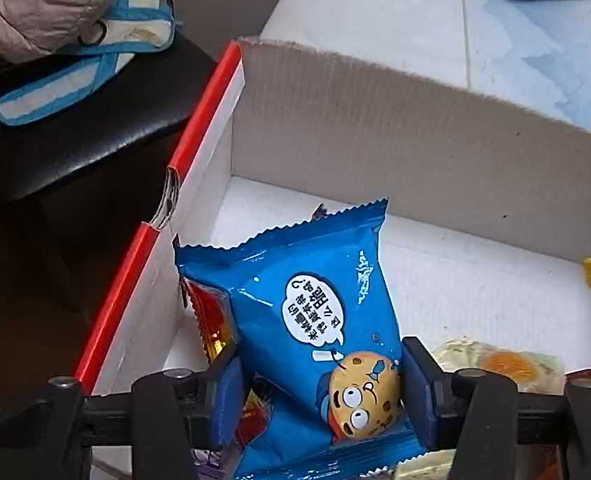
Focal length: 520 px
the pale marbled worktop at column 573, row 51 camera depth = 20 inches
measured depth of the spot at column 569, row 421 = 3 inches
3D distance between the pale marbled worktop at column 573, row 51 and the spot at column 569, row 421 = 22 inches
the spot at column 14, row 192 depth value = 27 inches
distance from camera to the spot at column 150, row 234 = 7 inches
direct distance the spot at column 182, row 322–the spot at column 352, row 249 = 6 inches
